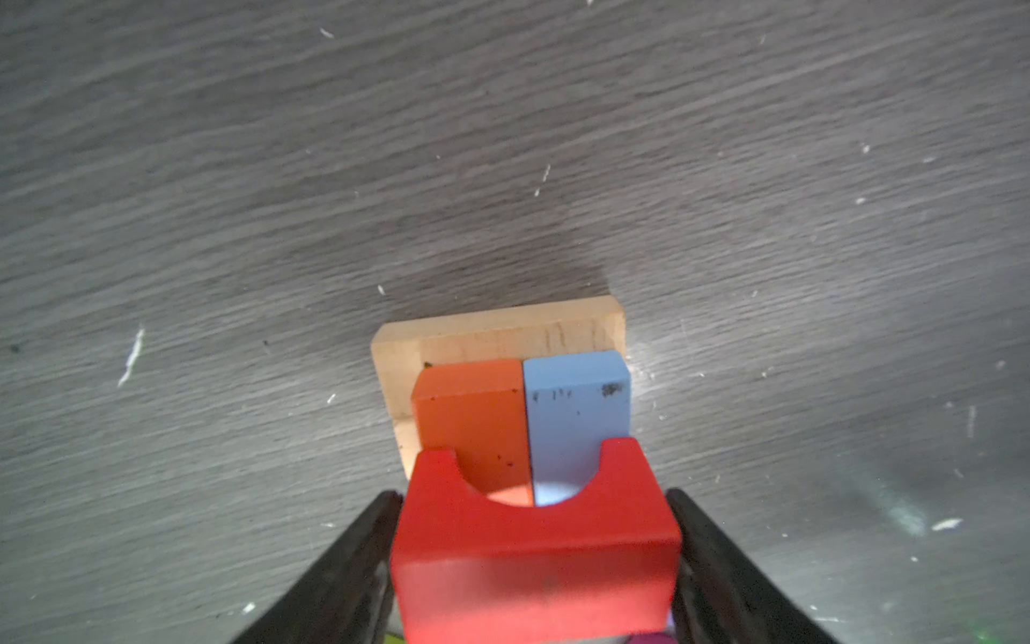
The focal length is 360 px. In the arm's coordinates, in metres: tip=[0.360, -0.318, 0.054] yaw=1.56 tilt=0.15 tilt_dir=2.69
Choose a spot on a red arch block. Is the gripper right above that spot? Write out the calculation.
Red arch block: at (535, 547)
Spot straight below the gripper: (522, 517)
Offset right in the image ~ 0.001 m
Offset up in the image ~ 0.012 m (measured parallel to the ground, though from here the point appears below the landing spot)
Image right, in the arm's axes = (cos(yaw), sin(yaw)) = (cos(1.56), sin(1.56)) = (0.011, 1.000)
Image up, in the arm's axes = (-sin(yaw), cos(yaw)) = (-1.000, 0.011)
Move = offset right * image right + offset up * image up = 0.001 * (0.011, 1.000) + 0.012 * (-1.000, 0.011) = (-0.012, 0.001) m
Goal = tip + move = (0.360, -0.318) + (-0.012, 0.001) = (0.348, -0.317) m
Length of the move = sqrt((-0.012)**2 + 0.001**2) = 0.012 m
Lined up (within 0.02 m)? 0.012 < 0.02, so yes
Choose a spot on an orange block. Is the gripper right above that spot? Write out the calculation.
Orange block: at (474, 413)
Spot straight below the gripper: (522, 517)
Offset right in the image ~ -0.012 m
Offset up in the image ~ 0.024 m
Image right, in the arm's axes = (cos(yaw), sin(yaw)) = (cos(1.56), sin(1.56)) = (0.011, 1.000)
Image up, in the arm's axes = (-sin(yaw), cos(yaw)) = (-1.000, 0.011)
Move = offset right * image right + offset up * image up = -0.012 * (0.011, 1.000) + 0.024 * (-1.000, 0.011) = (-0.024, -0.012) m
Goal = tip + move = (0.360, -0.318) + (-0.024, -0.012) = (0.336, -0.330) m
Length of the move = sqrt((-0.024)**2 + (-0.012)**2) = 0.027 m
Lined up (within 0.02 m)? 0.027 >= 0.02, so no
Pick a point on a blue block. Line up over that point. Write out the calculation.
Blue block: at (577, 401)
Spot straight below the gripper: (522, 517)
Offset right in the image ~ 0.015 m
Offset up in the image ~ 0.026 m
Image right, in the arm's axes = (cos(yaw), sin(yaw)) = (cos(1.56), sin(1.56)) = (0.011, 1.000)
Image up, in the arm's axes = (-sin(yaw), cos(yaw)) = (-1.000, 0.011)
Move = offset right * image right + offset up * image up = 0.015 * (0.011, 1.000) + 0.026 * (-1.000, 0.011) = (-0.026, 0.015) m
Goal = tip + move = (0.360, -0.318) + (-0.026, 0.015) = (0.334, -0.303) m
Length of the move = sqrt((-0.026)**2 + 0.015**2) = 0.030 m
Lined up before moving (within 0.02 m)? 0.030 >= 0.02, so no
